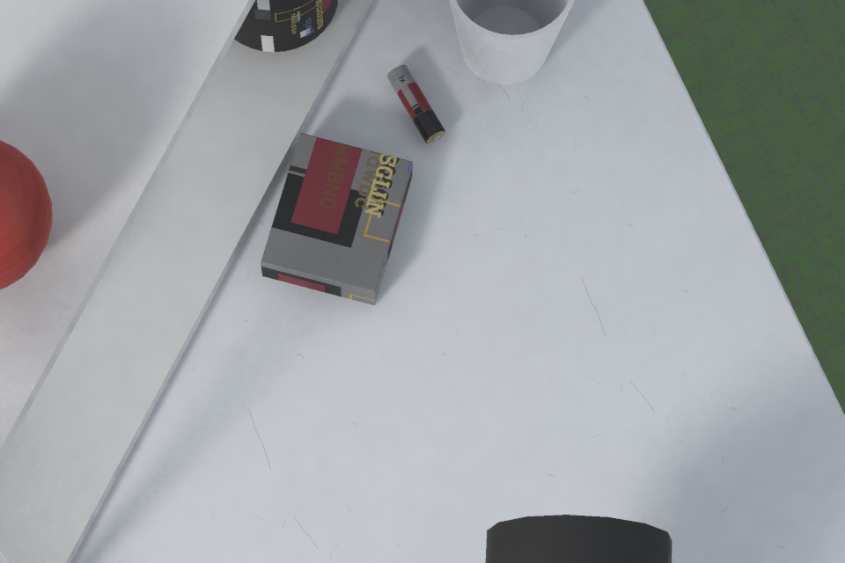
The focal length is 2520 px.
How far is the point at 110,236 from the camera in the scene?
4.058 feet

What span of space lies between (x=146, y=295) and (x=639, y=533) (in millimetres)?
622

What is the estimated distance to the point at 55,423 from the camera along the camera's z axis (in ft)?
4.86

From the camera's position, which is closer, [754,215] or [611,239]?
[611,239]

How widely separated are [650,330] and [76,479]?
354 mm

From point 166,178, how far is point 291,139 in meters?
0.08

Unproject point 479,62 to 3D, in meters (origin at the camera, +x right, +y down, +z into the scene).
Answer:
(0.035, -0.133, 1.534)

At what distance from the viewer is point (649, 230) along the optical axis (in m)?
1.54

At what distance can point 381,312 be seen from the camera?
1.52 meters

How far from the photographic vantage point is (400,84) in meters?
1.55

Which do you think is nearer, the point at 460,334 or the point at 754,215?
the point at 460,334

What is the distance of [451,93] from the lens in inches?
61.50

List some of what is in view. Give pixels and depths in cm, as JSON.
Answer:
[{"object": "box", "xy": [337, 219], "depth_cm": 150.7}]

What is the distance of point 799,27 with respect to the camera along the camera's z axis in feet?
7.95

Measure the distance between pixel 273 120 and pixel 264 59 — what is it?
41 millimetres

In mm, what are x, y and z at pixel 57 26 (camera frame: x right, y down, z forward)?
(-184, -129, 1271)

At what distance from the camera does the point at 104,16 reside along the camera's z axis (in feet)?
4.18
